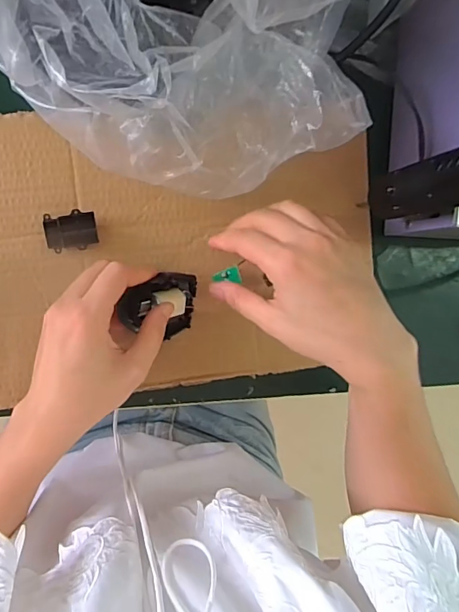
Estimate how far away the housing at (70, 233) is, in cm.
33.7
